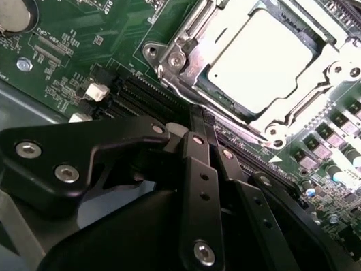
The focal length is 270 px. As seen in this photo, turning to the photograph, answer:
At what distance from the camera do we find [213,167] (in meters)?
0.120

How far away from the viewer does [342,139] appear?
6.36 inches

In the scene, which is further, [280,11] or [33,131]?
[280,11]

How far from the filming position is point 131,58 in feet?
0.469

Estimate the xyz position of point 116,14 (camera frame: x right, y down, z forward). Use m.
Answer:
(-0.032, -0.060, 0.132)

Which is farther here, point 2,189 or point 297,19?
point 297,19

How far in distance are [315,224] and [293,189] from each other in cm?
8.0

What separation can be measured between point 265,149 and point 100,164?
0.114m

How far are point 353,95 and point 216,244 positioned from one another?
0.132 m

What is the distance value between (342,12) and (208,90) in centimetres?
7.5

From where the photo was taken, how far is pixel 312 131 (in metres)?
0.165

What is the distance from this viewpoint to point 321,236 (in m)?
0.097

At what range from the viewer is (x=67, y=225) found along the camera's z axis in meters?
0.070

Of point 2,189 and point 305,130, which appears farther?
point 305,130

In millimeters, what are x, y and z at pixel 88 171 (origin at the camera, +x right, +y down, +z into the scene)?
(-26, 10, 76)

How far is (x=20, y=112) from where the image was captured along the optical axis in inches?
5.86

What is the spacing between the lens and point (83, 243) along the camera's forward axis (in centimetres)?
6.2
